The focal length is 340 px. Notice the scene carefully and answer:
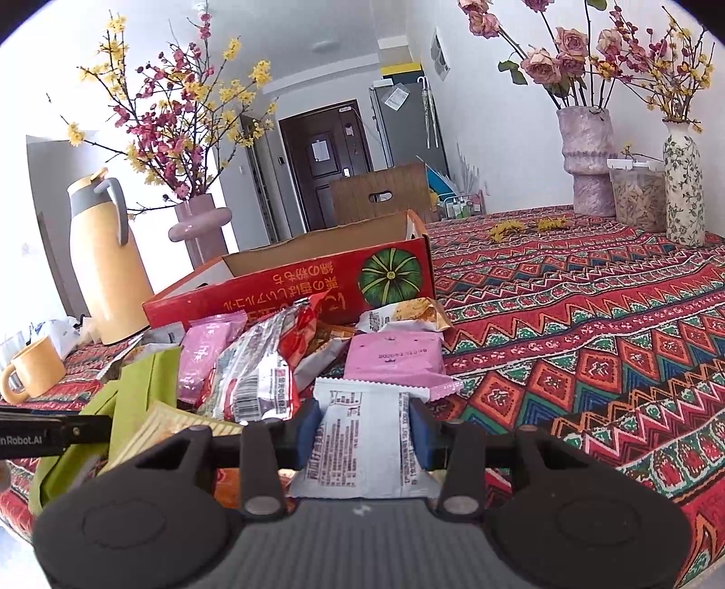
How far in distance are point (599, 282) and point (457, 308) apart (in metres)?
0.155

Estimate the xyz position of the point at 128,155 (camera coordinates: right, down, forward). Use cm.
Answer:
(-41.8, -30.6, 43.3)

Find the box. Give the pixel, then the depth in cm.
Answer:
(290, 290), 30.9 cm

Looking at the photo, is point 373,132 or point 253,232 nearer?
point 253,232

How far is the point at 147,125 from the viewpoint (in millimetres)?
440

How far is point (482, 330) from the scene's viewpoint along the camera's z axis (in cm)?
25.4

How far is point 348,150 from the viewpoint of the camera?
438.4cm

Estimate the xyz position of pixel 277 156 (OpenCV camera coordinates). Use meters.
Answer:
(-1.138, -2.276, 3.976)

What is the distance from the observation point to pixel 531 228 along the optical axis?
1.706 ft

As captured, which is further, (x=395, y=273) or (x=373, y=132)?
(x=373, y=132)

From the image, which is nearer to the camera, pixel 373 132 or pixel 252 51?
pixel 252 51

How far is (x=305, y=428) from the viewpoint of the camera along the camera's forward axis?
103 millimetres

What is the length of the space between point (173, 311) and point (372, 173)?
3.688 feet

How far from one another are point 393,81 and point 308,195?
2405 mm

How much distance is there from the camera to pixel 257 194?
3.369 metres

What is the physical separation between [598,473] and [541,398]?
121 millimetres

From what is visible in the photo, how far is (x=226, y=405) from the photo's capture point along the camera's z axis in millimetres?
187

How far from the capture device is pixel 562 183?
0.925 m
